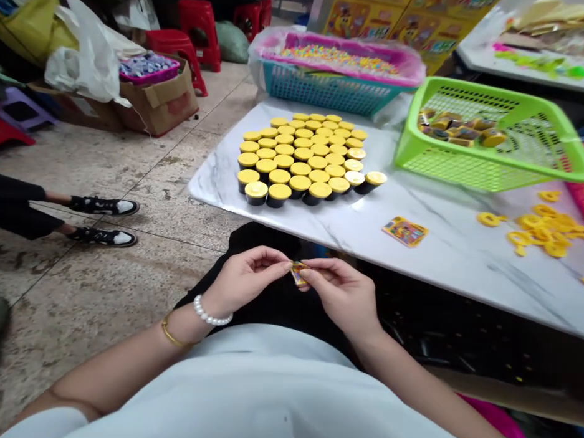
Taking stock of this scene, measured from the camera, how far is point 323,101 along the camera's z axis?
0.479m

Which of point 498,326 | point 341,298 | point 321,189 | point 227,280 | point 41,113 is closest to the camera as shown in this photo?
point 227,280

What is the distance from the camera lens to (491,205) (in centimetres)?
43.3

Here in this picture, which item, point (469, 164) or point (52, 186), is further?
point (52, 186)

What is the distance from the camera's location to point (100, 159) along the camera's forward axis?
1.028 metres

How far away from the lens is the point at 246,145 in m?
0.302

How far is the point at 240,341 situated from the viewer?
0.276m

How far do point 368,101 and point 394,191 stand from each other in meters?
0.292

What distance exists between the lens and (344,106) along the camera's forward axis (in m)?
0.486

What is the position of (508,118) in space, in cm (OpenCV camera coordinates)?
(47.3, -29.8, 53.2)

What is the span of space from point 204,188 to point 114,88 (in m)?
1.128

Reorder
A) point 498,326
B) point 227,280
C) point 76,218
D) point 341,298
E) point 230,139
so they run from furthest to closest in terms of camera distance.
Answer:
point 76,218 → point 498,326 → point 230,139 → point 341,298 → point 227,280

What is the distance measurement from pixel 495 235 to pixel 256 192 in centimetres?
40.6

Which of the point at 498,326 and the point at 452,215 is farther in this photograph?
the point at 498,326

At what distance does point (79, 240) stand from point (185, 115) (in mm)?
1315

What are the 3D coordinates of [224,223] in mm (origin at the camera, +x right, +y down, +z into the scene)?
(-375, 32, 1010)

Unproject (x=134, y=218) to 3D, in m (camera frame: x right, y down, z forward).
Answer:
(-0.855, -0.007, 0.915)

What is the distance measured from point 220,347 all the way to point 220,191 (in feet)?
0.964

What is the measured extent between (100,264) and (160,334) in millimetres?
952

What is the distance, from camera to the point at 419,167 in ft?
1.334

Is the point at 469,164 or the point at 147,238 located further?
the point at 147,238

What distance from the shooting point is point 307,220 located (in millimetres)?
307

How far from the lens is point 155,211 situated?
95.9 cm
